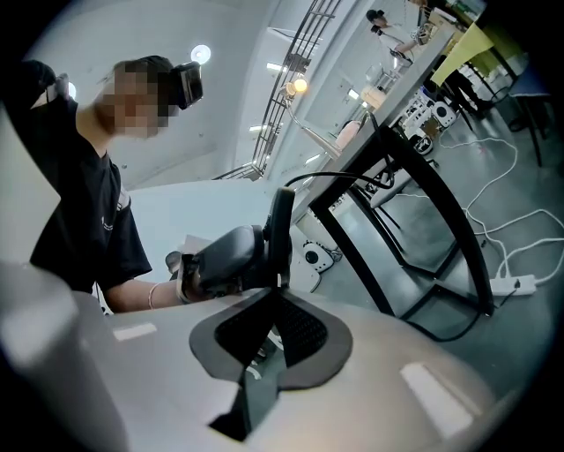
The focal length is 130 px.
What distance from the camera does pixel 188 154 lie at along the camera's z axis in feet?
15.878

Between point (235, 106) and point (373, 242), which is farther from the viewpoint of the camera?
point (235, 106)

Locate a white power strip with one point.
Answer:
(515,285)

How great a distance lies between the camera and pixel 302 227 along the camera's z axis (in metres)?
2.024

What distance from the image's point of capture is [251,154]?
7.162m

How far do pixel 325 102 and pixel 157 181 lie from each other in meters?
6.904

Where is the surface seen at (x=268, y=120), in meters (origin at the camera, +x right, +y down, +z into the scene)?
(-0.283, -3.231, 3.548)

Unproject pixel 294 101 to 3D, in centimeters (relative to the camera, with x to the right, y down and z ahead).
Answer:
(40.5, -285.7, 246.6)

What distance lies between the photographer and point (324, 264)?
163.2 cm

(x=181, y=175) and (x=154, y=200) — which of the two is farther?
(x=181, y=175)

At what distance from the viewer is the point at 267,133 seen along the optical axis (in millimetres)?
3895

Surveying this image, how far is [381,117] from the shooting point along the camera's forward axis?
12.3 cm

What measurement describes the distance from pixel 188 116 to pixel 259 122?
329.8cm

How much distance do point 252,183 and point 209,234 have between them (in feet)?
4.535

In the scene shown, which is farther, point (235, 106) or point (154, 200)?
point (235, 106)

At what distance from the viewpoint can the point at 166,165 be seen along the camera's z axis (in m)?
4.395

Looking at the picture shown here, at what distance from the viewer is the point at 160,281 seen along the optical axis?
1.315m

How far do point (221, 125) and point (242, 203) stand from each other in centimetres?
448.6
